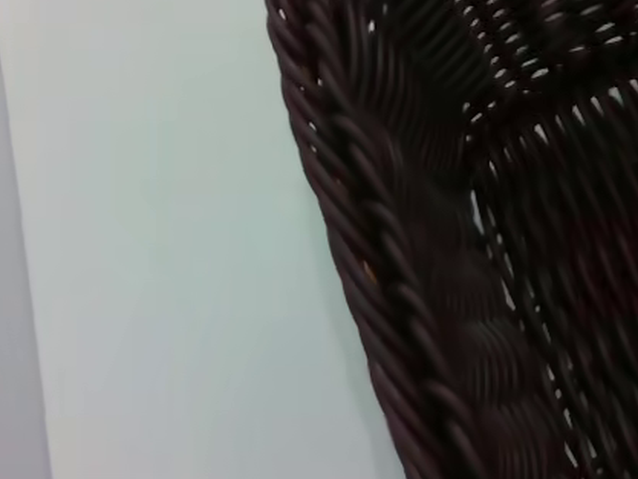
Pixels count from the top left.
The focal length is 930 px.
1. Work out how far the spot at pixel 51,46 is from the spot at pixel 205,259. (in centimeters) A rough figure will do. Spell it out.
fifteen centimetres
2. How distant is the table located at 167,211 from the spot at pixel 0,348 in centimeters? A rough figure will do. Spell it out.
nine centimetres
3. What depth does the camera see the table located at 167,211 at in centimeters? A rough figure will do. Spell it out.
forty-one centimetres
